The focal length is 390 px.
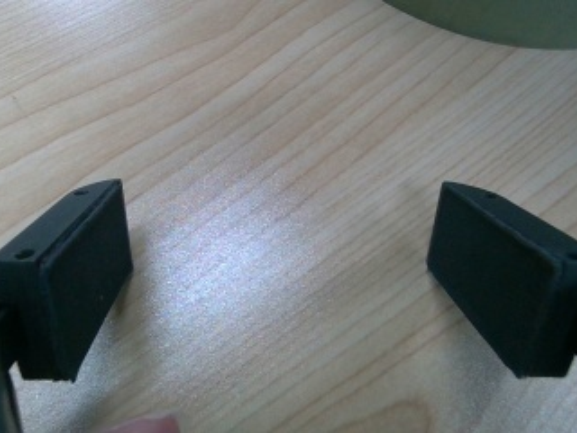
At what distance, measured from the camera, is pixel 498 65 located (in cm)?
13.8

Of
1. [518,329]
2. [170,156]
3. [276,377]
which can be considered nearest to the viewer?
[518,329]

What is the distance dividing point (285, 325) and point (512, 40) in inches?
4.94

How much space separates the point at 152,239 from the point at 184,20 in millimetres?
82

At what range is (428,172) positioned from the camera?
118mm

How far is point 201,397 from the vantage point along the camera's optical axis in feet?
0.287

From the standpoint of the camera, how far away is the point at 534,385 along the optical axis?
0.096 meters

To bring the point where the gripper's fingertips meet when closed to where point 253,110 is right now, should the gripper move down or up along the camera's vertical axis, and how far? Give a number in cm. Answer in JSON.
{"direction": "up", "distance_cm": 2.8}

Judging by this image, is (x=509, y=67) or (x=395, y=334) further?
(x=509, y=67)

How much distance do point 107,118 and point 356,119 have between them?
0.077 meters

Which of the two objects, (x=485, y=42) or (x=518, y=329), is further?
(x=485, y=42)

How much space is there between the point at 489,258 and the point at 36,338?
0.081 metres

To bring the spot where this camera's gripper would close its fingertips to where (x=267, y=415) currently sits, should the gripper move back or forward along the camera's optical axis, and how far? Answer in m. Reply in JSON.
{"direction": "back", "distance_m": 0.020}

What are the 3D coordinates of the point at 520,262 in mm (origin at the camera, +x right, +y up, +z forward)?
(39, -8, 69)

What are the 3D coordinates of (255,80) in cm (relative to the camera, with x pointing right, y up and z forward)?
(-1.1, 4.4, 12.7)

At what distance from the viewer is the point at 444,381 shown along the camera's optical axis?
9.5 cm

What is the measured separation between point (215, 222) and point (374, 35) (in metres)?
0.089

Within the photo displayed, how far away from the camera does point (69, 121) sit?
114mm

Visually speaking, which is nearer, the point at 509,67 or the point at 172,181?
the point at 172,181

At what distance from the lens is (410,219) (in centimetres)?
11.1

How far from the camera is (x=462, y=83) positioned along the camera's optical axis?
13.4 cm

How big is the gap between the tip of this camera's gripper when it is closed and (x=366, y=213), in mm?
26

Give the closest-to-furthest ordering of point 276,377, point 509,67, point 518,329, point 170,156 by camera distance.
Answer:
point 518,329, point 276,377, point 170,156, point 509,67

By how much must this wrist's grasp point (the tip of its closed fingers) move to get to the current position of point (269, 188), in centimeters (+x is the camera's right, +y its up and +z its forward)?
(-0.2, 0.3, 0.3)

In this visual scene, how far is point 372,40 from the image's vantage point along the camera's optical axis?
0.138 m

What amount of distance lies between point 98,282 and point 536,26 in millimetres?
154

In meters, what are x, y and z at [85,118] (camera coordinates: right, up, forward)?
(-0.062, 0.030, 0.115)
